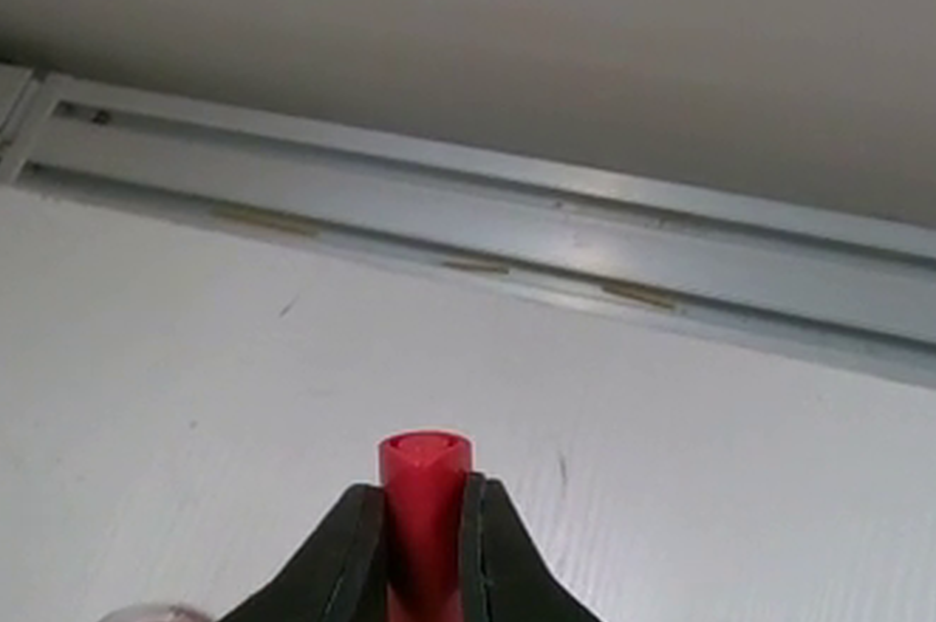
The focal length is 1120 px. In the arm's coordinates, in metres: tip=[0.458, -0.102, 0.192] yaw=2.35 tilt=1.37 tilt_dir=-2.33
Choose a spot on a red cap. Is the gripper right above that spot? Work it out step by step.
Red cap: at (422, 462)
Where the gripper would land: (429, 508)
Gap right in the image ≈ 0.003 m
Gap up in the image ≈ -0.001 m
Image right, in the arm's axes = (cos(yaw), sin(yaw)) = (cos(2.35), sin(2.35)) = (-0.703, 0.711)
Image up, in the arm's axes = (-sin(yaw), cos(yaw)) = (-0.711, -0.703)
Move = gap right × image right + gap up × image up = 0.003 × (-0.703, 0.711) + (-0.001) × (-0.711, -0.703) = (-0.001, 0.003) m
Goal = tip + move = (0.458, -0.102) + (-0.001, 0.003) = (0.457, -0.099) m
Length of the move = √((-0.001)² + 0.003²) = 0.003 m
Lined up (within 0.02 m)? 0.003 < 0.02, so yes
